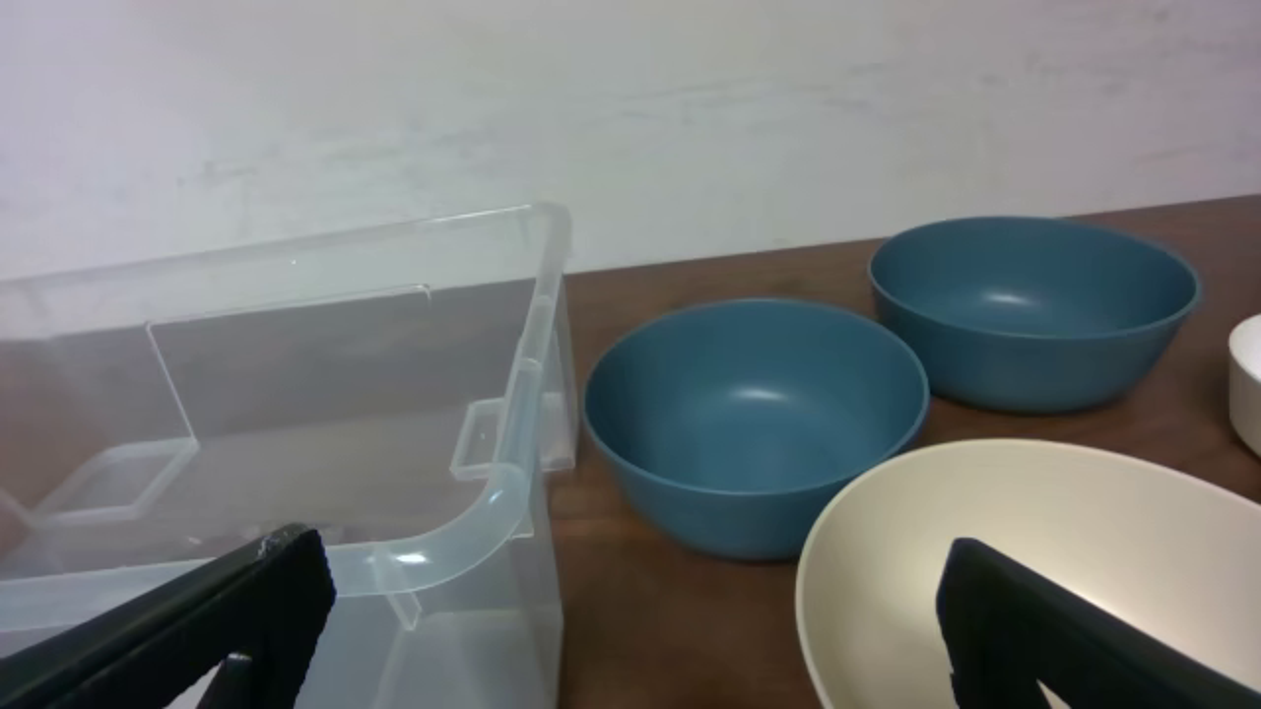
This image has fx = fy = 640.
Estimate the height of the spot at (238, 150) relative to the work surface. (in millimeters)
160 mm.
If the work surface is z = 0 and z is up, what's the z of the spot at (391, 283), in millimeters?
105 mm.
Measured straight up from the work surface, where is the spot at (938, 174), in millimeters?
52 mm.
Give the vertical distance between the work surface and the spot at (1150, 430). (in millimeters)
0 mm.
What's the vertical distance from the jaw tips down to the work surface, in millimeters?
167 mm.
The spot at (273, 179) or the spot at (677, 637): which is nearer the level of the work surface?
The spot at (677, 637).
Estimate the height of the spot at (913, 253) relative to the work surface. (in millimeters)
50 mm.
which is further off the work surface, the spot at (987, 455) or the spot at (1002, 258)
The spot at (987, 455).
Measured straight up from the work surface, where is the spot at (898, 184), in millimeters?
48 mm.
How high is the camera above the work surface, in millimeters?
245 mm.
